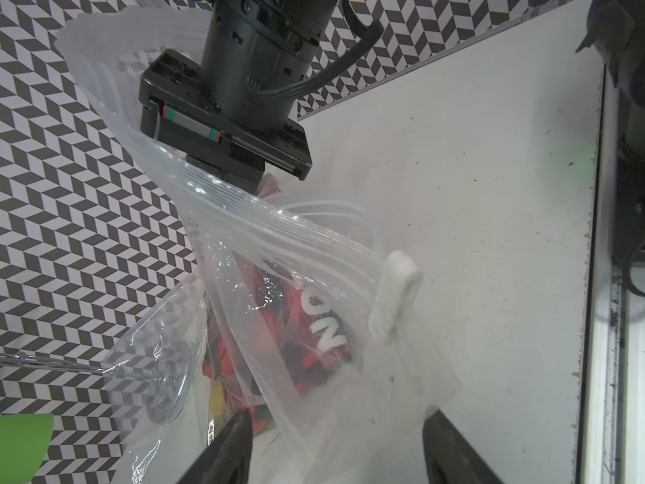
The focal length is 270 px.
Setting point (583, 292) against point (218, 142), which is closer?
point (218, 142)

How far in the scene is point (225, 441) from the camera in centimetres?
7.0

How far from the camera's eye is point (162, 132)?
0.500 ft

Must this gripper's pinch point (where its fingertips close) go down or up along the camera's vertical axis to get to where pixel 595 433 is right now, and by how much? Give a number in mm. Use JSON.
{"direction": "down", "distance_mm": 63}

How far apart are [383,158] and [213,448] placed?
0.384 meters

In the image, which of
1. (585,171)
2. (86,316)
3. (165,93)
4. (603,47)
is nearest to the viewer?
(165,93)

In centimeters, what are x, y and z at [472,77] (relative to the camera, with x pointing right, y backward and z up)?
(19.3, -36.4, 19.9)

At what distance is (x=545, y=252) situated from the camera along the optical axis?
0.782ft

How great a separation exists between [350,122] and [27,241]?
58.7 centimetres

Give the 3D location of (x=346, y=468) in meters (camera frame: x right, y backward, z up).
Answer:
(0.022, -0.255, -0.204)

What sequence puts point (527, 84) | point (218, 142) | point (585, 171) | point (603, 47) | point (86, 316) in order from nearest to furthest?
point (218, 142)
point (603, 47)
point (585, 171)
point (527, 84)
point (86, 316)

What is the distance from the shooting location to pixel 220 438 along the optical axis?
0.235ft

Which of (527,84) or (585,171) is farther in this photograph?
(527,84)

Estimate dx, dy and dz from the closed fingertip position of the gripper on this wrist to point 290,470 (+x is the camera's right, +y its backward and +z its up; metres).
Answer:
(-0.032, -0.187, -0.175)

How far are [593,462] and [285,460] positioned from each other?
0.845ft

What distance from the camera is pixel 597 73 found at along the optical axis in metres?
0.276

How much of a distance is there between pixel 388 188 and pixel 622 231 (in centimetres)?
21.6

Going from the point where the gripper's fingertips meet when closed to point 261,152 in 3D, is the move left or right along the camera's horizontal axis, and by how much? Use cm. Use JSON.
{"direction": "left", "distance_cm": 3.6}

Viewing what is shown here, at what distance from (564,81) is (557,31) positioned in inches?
3.01

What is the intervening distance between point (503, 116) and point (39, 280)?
0.743m

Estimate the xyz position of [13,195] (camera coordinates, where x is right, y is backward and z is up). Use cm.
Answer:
(-50.7, -42.5, 7.1)

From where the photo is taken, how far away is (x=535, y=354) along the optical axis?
213 mm

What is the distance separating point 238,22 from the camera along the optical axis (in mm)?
140

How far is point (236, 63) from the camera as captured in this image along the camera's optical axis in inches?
5.82

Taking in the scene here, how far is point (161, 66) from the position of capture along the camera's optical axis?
147 mm

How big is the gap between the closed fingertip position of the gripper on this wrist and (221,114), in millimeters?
150
